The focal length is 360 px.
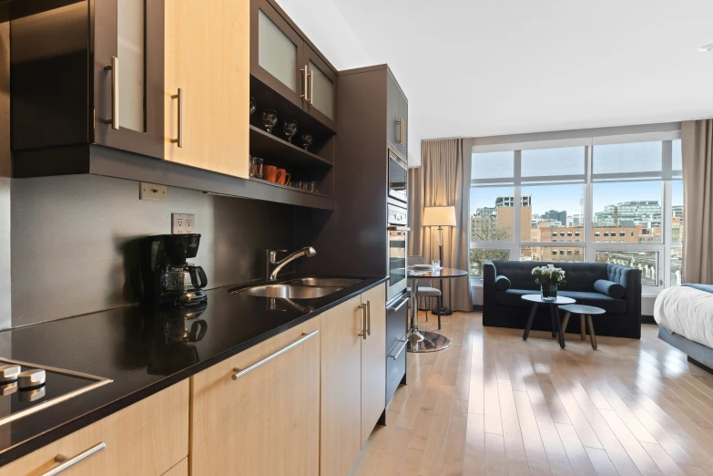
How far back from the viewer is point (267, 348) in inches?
38.0

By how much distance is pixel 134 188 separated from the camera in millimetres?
1280

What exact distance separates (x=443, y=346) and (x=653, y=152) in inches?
163

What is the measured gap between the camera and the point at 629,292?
4008 mm

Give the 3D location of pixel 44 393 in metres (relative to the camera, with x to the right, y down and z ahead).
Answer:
(-0.47, 0.23, 0.55)

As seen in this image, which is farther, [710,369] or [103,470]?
[710,369]

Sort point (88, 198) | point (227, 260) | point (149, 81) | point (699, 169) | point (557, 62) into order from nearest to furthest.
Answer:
point (149, 81) → point (88, 198) → point (227, 260) → point (557, 62) → point (699, 169)

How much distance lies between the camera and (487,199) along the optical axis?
5695 mm

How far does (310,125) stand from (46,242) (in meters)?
1.41

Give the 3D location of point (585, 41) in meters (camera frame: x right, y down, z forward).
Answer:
(1.82, -1.56, 2.87)

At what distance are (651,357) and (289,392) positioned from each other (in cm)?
378

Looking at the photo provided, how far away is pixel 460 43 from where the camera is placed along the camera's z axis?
292 centimetres

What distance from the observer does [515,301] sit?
436 cm

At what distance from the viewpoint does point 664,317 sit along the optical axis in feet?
11.0

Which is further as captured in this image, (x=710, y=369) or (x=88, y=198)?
(x=710, y=369)

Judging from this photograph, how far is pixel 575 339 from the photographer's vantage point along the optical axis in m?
4.00

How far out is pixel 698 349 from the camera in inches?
114

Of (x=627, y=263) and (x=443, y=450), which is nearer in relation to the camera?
(x=443, y=450)

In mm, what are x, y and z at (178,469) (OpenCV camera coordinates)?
(-335, 433, 677)

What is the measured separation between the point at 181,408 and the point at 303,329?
19.8 inches

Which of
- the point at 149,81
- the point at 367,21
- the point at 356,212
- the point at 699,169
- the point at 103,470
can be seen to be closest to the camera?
the point at 103,470

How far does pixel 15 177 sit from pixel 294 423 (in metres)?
1.03

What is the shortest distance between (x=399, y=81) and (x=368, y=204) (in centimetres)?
205
